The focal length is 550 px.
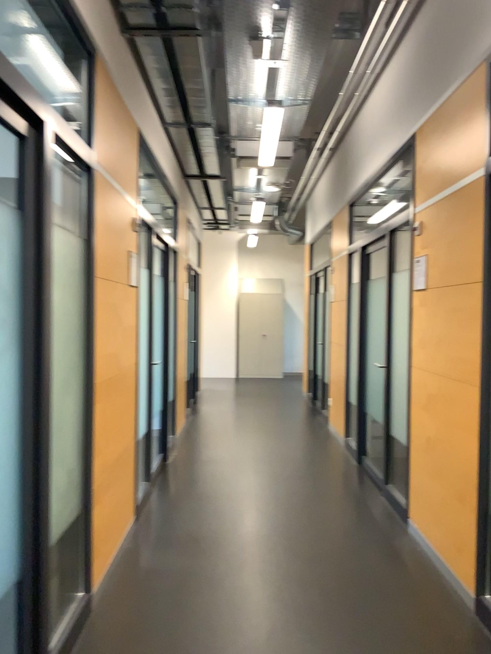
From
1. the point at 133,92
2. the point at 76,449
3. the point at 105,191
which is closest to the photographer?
the point at 76,449

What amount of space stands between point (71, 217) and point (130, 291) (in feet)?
3.38

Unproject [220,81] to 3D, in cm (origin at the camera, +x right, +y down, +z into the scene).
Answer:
(-20, -185, 415)

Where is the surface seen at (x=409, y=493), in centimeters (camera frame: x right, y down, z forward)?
(97, 101, 328)

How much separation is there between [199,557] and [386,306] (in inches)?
91.8

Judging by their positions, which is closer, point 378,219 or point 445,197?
point 445,197

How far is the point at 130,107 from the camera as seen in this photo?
3.20m

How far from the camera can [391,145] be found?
155 inches

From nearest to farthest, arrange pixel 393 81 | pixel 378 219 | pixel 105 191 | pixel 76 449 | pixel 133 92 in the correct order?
pixel 76 449, pixel 105 191, pixel 133 92, pixel 393 81, pixel 378 219

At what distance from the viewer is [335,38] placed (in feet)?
11.8

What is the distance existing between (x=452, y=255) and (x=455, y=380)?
0.67m

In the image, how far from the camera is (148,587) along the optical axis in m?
2.79

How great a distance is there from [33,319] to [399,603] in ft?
7.16

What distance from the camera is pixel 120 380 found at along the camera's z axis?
10.5 feet

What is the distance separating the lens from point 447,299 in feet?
9.78

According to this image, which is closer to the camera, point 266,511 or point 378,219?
point 266,511

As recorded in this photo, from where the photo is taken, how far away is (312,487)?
445cm

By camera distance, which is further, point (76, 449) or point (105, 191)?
point (105, 191)

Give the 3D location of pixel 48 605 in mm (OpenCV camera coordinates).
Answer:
(-773, 1096, 2139)

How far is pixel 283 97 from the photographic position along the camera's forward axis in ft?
14.9

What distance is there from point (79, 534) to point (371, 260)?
3.25 metres

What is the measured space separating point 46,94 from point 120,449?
1.96 metres

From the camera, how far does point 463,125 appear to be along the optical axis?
9.14 feet
